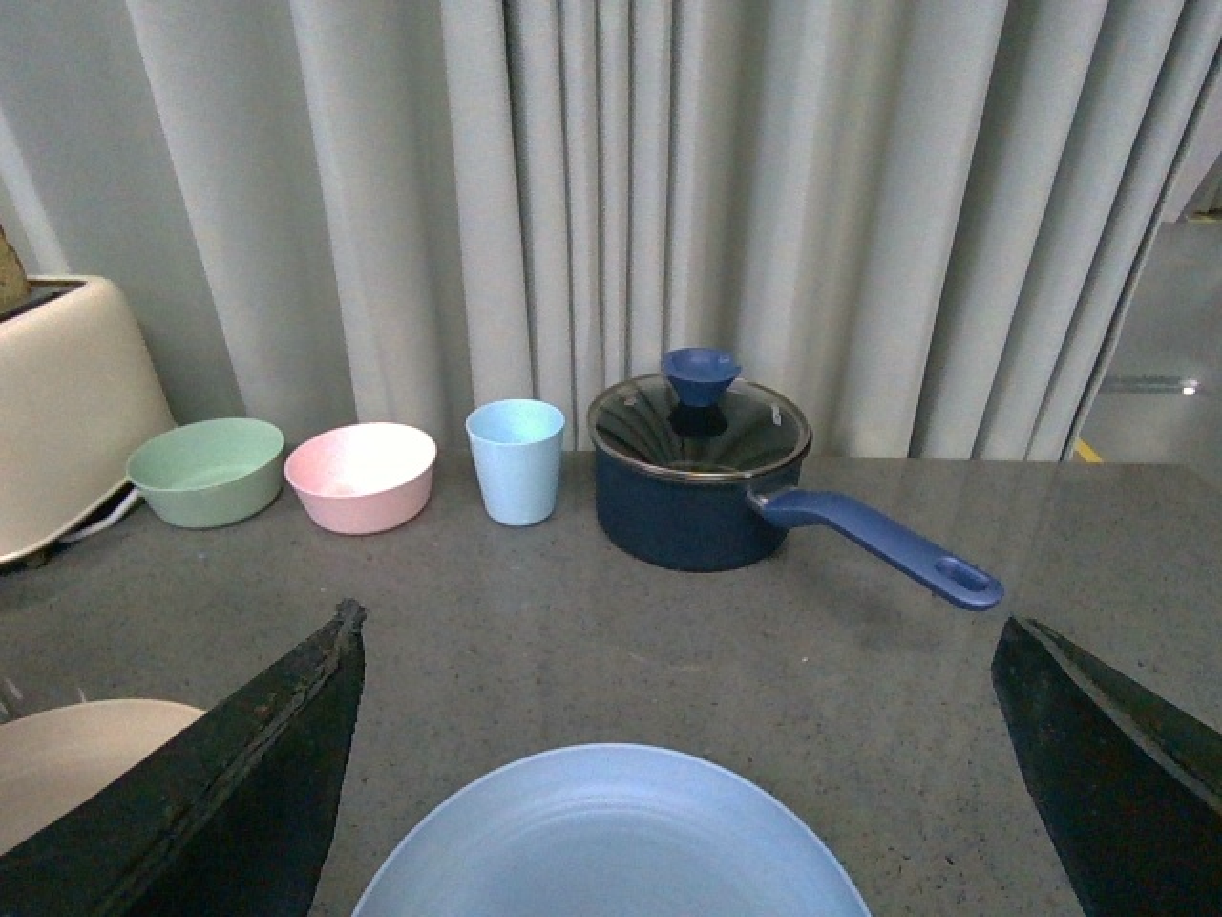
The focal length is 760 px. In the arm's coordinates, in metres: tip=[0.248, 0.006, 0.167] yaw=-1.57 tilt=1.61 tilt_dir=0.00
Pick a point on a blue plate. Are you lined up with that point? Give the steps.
Blue plate: at (611, 831)
Where the gripper would land if lowered straight down: below the image
Offset right in the image ≈ -0.016 m
Offset up in the image ≈ 0.167 m
Image right, in the arm's axes = (cos(yaw), sin(yaw)) = (cos(-1.57), sin(-1.57)) = (0.001, -1.000)
Image up, in the arm's axes = (-sin(yaw), cos(yaw)) = (1.000, 0.001)
Move = offset right × image right + offset up × image up = -0.016 × (0.001, -1.000) + 0.167 × (1.000, 0.001) = (0.167, 0.016) m
Target = tip + move = (0.248, 0.006) + (0.167, 0.016) = (0.415, 0.022) m
Distance to move = √(0.167² + 0.016²) = 0.168 m
Lined up (within 0.02 m)? 0.168 ≥ 0.02, so no
